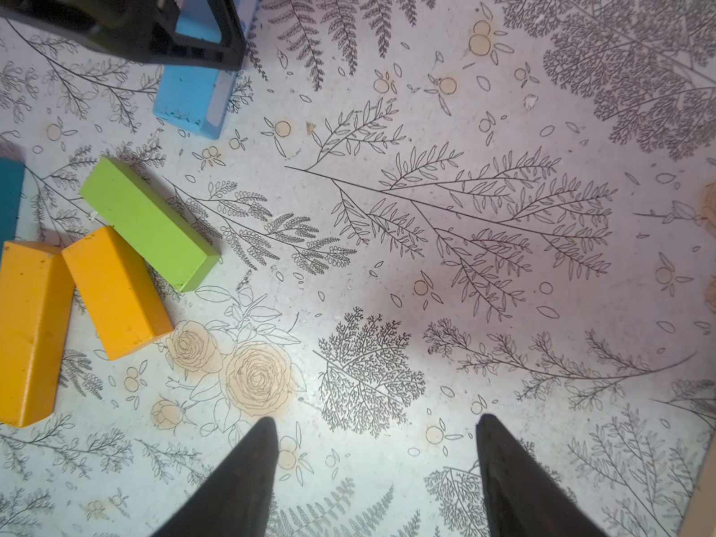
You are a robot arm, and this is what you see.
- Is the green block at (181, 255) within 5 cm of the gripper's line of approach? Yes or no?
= no
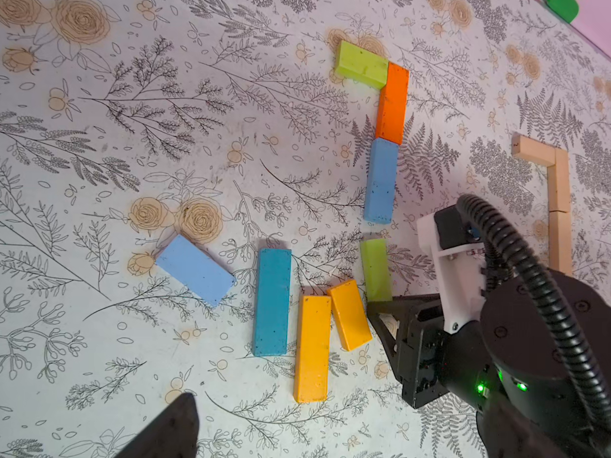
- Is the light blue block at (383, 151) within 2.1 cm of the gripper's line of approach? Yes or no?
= no
